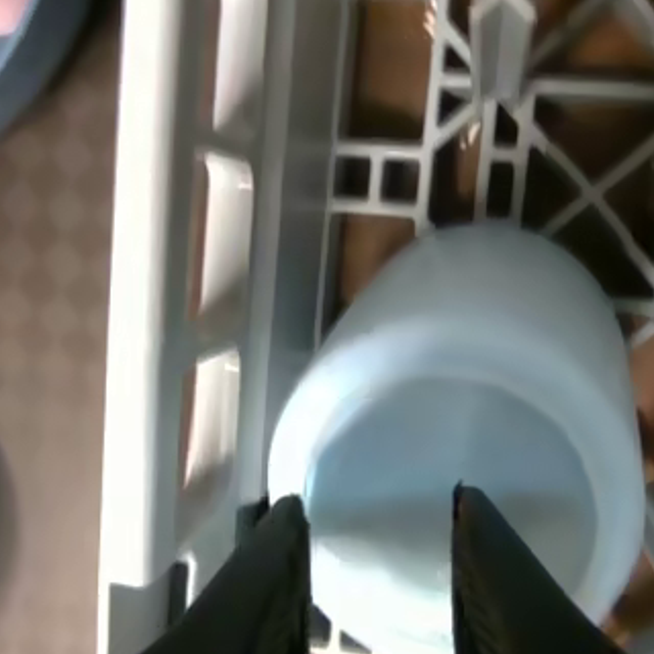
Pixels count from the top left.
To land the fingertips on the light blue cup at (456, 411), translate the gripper 0.013 m right, 0.019 m up and 0.007 m forward.
